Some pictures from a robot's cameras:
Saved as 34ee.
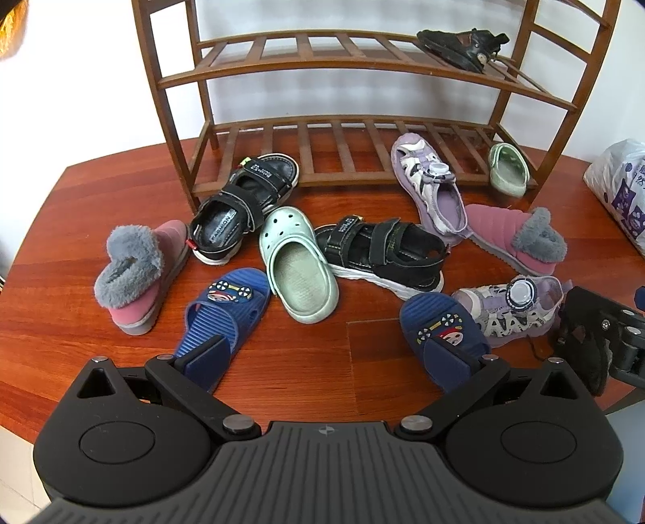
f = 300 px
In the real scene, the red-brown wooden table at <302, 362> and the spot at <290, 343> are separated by 0.03 metres, point to point.
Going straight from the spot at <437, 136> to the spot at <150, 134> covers 0.67 metres.
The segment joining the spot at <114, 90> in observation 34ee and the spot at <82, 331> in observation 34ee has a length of 0.54 metres.
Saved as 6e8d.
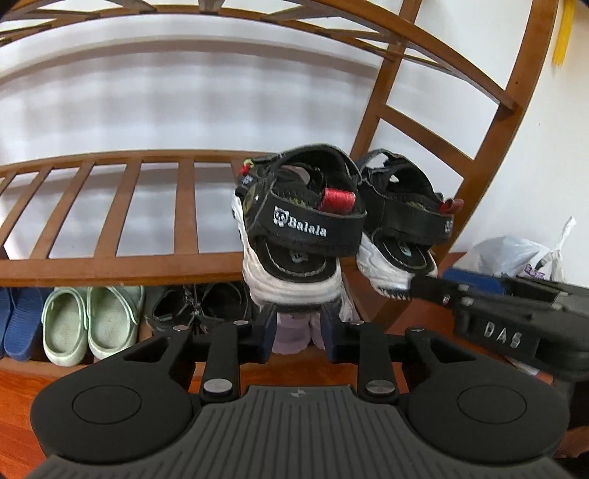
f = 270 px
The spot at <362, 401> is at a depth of 0.06 metres.
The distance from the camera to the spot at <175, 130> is 0.35 metres.
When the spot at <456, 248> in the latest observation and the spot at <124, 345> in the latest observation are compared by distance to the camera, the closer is the spot at <124, 345> in the latest observation.
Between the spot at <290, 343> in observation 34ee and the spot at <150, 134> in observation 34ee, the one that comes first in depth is the spot at <290, 343> in observation 34ee.
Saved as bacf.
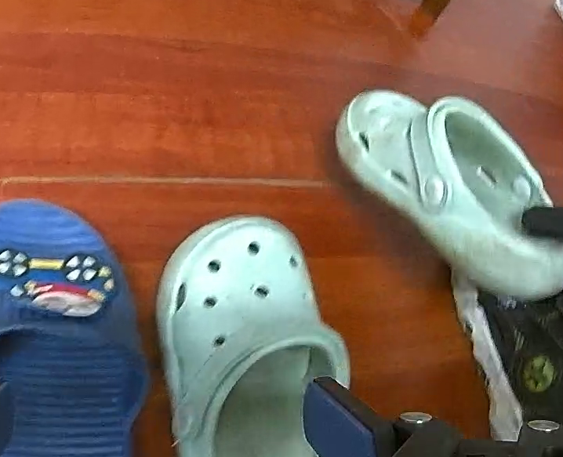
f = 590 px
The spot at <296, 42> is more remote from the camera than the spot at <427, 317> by 0.10 metres.
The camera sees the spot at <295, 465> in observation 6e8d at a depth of 0.04 metres.
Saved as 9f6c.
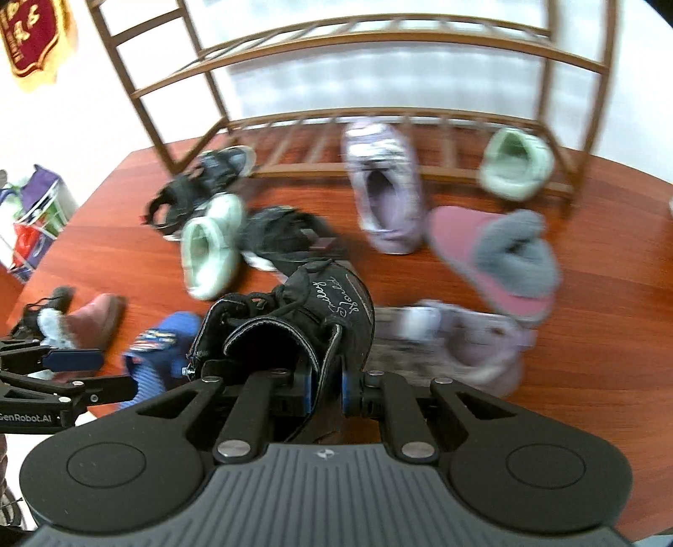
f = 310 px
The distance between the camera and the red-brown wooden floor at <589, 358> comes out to 0.26 metres.
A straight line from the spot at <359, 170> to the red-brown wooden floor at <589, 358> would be 0.35 metres long.
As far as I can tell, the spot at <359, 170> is 0.34 metres from the camera.
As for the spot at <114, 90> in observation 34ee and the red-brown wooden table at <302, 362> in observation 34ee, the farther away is the spot at <114, 90> in observation 34ee.
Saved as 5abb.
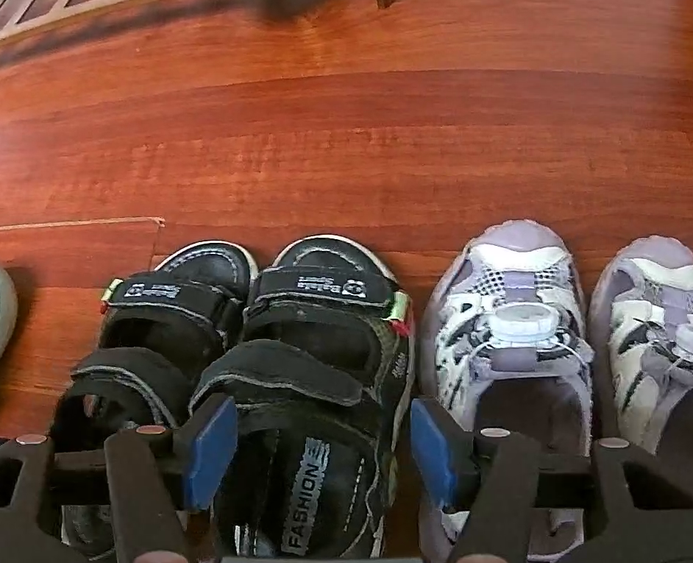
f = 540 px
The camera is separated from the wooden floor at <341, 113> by 0.39 metres.
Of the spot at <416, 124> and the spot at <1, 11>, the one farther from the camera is the spot at <1, 11>.
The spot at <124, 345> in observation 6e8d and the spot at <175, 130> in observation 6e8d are 0.30 metres apart.
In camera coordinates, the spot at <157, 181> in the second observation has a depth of 0.39 metres.
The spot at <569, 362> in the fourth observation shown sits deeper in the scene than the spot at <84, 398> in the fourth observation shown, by 0.12 metres.
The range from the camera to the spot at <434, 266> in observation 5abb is 0.32 metres.
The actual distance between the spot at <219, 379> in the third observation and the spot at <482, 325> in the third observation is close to 0.21 metres.
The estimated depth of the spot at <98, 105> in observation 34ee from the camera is 0.49 metres.
